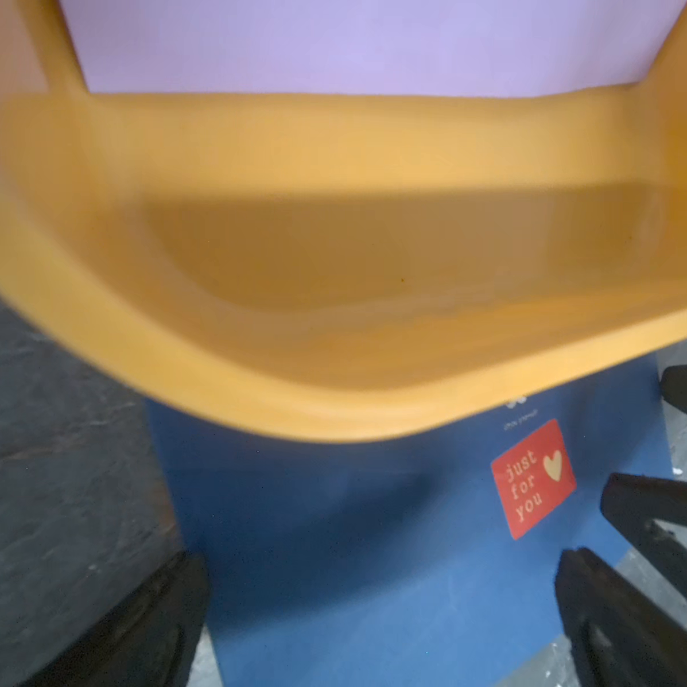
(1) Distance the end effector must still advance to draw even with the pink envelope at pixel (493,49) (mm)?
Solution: 75 mm.
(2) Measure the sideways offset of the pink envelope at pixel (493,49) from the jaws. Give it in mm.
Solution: 33 mm right.
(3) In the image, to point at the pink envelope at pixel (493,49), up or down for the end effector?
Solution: Up.
